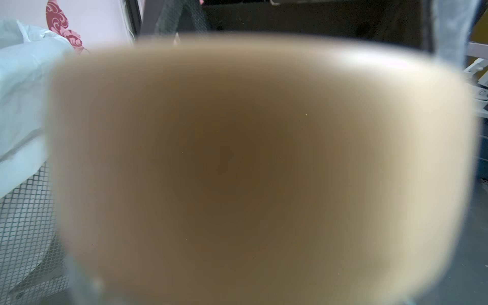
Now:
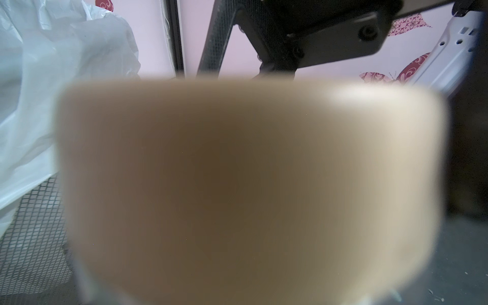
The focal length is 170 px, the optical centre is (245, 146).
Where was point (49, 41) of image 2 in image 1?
out of view
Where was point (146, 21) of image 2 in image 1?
[108, 34]
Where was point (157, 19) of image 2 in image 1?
[120, 32]
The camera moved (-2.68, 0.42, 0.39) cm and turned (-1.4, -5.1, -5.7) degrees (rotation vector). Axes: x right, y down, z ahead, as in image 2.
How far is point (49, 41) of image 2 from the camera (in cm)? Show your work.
Same point in image 1: out of view, so can't triangulate
Depth ≈ 8.4 cm
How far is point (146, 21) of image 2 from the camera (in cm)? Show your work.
Same point in image 1: (108, 34)
Lens distortion: small, but non-square pixels can throw off triangulation
Depth ≈ 65.1 cm
